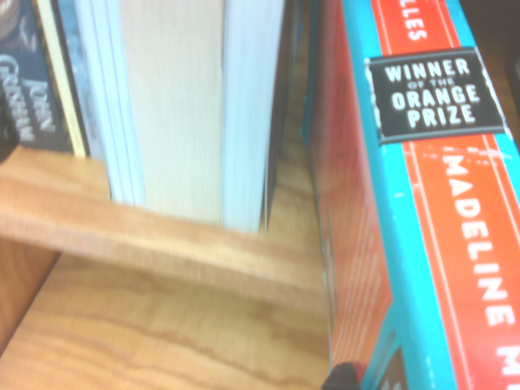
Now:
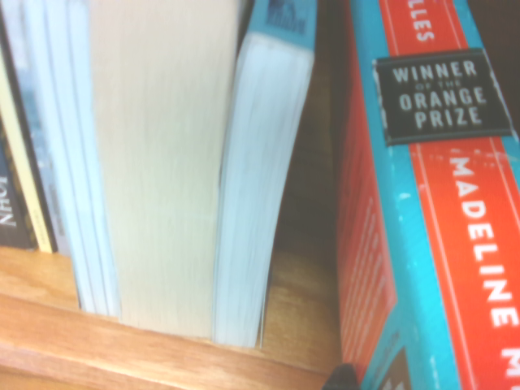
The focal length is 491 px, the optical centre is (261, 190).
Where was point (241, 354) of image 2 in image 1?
[247, 238]
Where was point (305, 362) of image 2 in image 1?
[301, 245]
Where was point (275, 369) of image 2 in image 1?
[275, 248]
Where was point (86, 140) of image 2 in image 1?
[113, 30]
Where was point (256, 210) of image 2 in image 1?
[253, 91]
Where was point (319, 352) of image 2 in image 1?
[314, 238]
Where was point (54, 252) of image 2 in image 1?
[87, 155]
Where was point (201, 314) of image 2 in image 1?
[211, 199]
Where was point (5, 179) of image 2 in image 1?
[45, 84]
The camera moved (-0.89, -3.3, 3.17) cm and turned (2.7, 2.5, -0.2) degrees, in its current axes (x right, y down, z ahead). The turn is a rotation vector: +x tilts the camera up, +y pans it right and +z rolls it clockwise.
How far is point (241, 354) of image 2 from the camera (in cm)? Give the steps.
In image 1: (247, 238)
Lens distortion: small
Corrected for the turn = (247, 238) rotated by (-2.7, -2.5, 0.2) degrees = (225, 262)
Shift in y = 262 - 354 = -92 px
Pixels from centre = 262 - 190 = 72 px
Depth = (focal length × move down - pixels from centre × move ahead) / shift = (491 × (-3.3) - 72 × 3.17) / (-92) = (-1620.3 - 228.24) / (-92) = -1848.54 / (-92) = 20.1 cm
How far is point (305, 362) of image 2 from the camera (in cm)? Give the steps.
In image 1: (301, 245)
Lens distortion: small
Corrected for the turn = (301, 245) rotated by (-2.7, -2.5, 0.2) degrees = (279, 269)
Shift in y = 269 - 362 = -93 px
Pixels from centre = 269 - 190 = 79 px
Depth = (focal length × move down - pixels from centre × move ahead) / shift = (491 × (-3.3) - 79 × 3.17) / (-93) = (-1620.3 - 250.43) / (-93) = -1870.73 / (-93) = 20.1 cm
